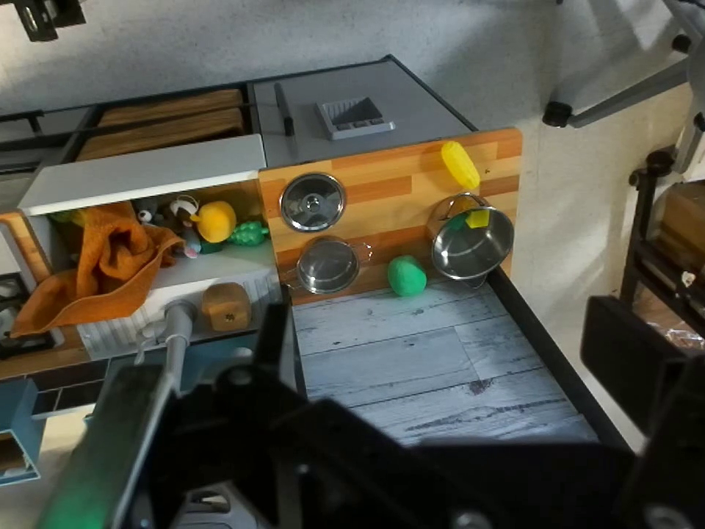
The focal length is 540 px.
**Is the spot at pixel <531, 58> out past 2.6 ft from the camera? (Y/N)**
Y

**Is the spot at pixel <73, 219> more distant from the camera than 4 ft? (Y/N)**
N

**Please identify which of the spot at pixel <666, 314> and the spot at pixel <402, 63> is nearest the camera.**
the spot at pixel <402, 63>

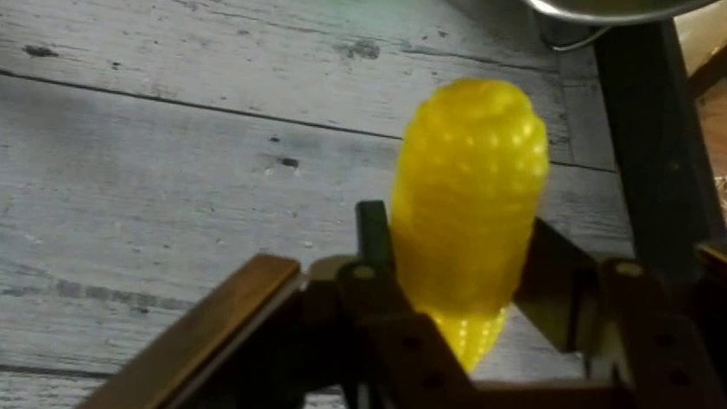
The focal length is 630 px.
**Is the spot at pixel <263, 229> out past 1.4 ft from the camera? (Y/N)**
N

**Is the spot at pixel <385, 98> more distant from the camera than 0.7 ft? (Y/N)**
Y

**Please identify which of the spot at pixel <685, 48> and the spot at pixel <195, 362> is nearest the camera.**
the spot at pixel <195, 362>

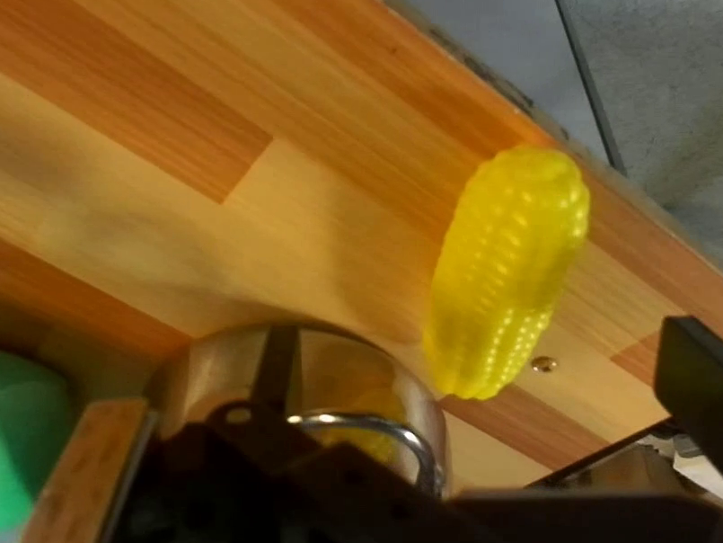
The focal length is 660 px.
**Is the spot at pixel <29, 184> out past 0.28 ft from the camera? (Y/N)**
Y

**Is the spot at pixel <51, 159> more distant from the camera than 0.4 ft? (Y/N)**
Y

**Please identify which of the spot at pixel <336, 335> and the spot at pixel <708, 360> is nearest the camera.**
the spot at pixel <708, 360>

